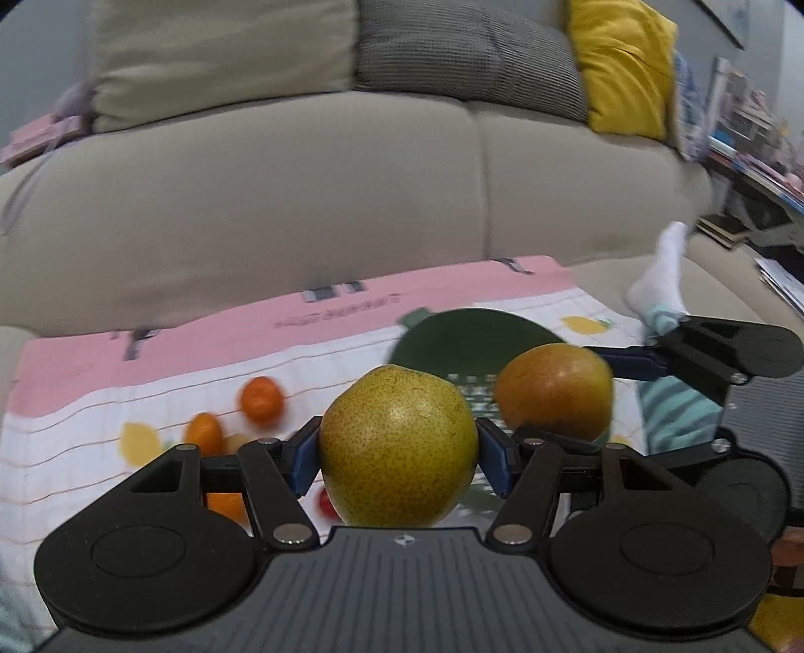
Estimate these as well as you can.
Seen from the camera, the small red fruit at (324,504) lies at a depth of 26.7 cm.
